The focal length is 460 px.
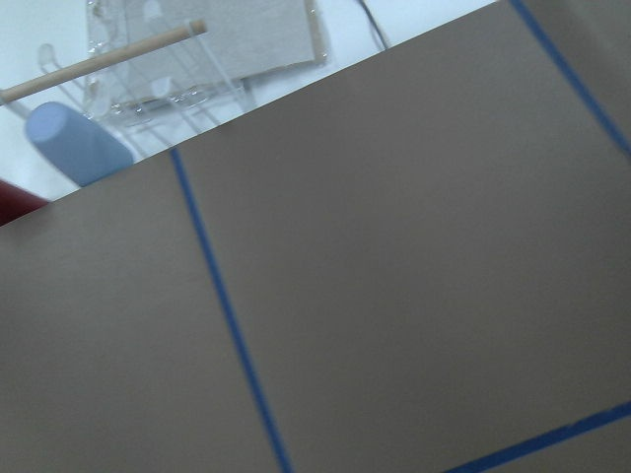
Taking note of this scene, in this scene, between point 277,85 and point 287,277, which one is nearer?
point 287,277

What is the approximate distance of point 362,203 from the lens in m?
0.451

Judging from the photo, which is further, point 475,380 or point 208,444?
point 208,444

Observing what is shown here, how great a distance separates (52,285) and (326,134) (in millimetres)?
337

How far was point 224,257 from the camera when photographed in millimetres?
465

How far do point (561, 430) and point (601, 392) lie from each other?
0.044 m

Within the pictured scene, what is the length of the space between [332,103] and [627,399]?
37.7 cm

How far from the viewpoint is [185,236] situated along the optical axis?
0.480 m

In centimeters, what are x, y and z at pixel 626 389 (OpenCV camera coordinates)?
(24.7, 12.0, 36.3)

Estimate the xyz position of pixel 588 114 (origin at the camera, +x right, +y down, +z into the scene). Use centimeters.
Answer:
(25.6, -11.7, 43.0)

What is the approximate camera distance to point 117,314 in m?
0.472

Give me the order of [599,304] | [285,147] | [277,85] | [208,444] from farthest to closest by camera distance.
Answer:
[277,85] > [285,147] > [208,444] > [599,304]

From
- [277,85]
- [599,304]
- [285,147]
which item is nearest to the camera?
[599,304]

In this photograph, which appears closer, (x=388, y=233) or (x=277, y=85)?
(x=388, y=233)

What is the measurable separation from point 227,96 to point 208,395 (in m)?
0.379

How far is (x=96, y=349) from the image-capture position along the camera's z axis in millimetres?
465

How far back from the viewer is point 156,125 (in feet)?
1.981

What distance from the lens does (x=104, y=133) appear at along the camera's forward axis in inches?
20.65

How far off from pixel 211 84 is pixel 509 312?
1.474 feet

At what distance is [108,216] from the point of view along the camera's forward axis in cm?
50.6

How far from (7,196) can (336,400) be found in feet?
1.446

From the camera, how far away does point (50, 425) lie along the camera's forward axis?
0.452 metres

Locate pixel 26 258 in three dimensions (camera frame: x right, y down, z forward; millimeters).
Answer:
(-324, 22, 511)
